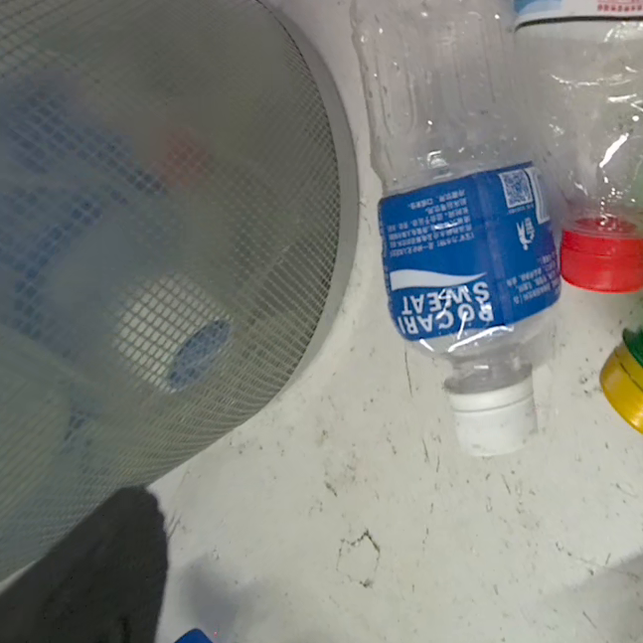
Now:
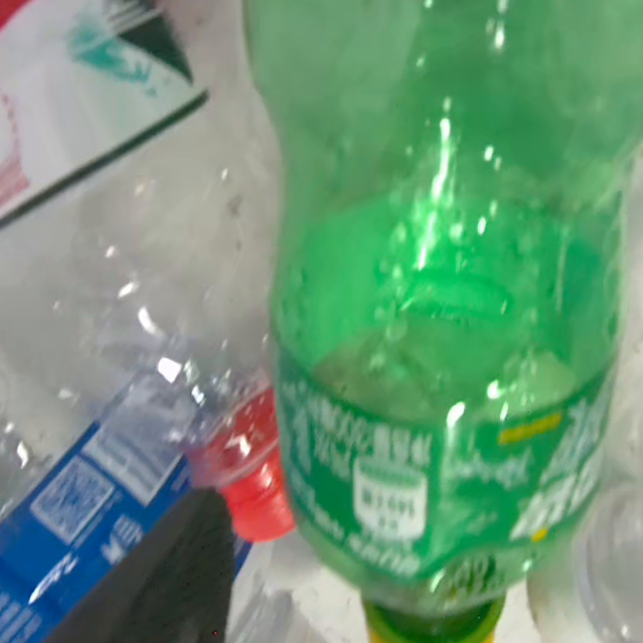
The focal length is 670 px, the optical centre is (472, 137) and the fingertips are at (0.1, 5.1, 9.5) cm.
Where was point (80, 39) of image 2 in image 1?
out of view
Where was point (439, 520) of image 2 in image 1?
out of view
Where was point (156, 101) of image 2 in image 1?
out of view
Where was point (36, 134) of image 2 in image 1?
out of view
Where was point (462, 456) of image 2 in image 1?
out of view
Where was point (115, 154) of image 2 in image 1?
out of view
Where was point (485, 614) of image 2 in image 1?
out of view
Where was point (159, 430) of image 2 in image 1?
[571, 182]
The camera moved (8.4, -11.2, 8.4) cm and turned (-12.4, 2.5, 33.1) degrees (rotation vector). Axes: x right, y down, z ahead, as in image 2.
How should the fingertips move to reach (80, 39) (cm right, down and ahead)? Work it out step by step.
Match in image 1: out of view, so can't triangulate
Depth by eye ≈ 11.1 cm
Right of the camera = (x - centre x) * depth / focal length = (80 - 472) * 11.1 / 670 = -6.5 cm
Down from the camera = (y - centre y) * depth / focal length = (39 - 137) * 11.1 / 670 = -1.6 cm
Offset = (right, down, depth) - fingertips = (-6.5, -1.6, 11.1) - (0.1, 5.1, 9.5) = (-6.6, -6.7, 1.6) cm
Between the fingers? no
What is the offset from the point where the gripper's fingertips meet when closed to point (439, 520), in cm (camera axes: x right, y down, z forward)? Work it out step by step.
Match in image 1: out of view, so can't triangulate
Depth by eye ≈ 9.9 cm
Right of the camera ≈ -0.5 cm
Down from the camera ≈ 5.3 cm
Offset = (right, down, depth) - fingertips = (-0.5, 5.3, 9.9) - (0.1, 5.1, 9.5) = (-0.6, 0.2, 0.4) cm
Between the fingers? yes
